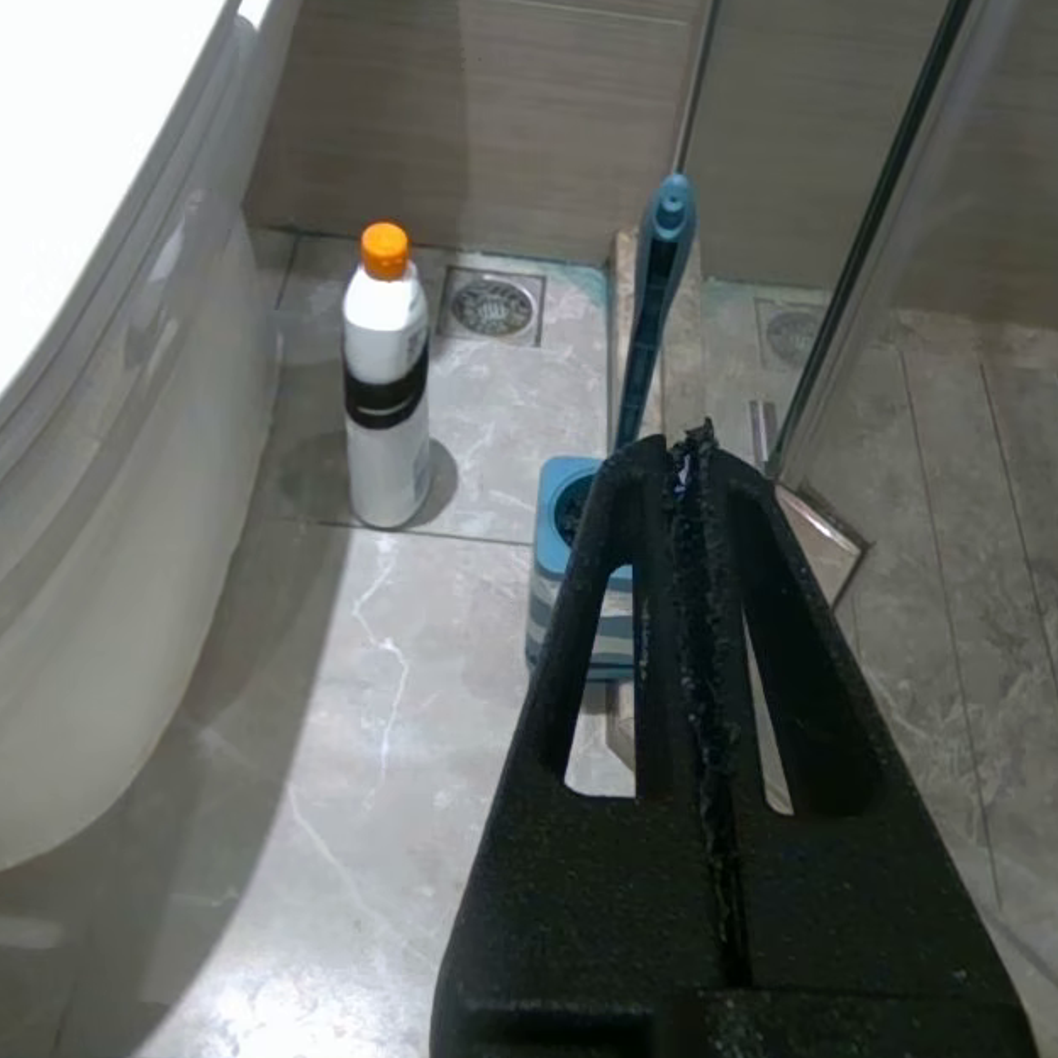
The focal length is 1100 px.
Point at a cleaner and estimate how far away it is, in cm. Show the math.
Position in the image: (385, 375)
Edge pixels: (343, 374), (426, 374)
Size in the image = 426 - 343 = 83 px
Physical size: about 6.1 cm
Depth = focal length * physical size / size in the image = 1100 * 6.1 / 83 = 80.8 cm
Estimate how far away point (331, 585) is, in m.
0.873
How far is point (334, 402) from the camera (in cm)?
97.6
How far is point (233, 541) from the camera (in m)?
0.877
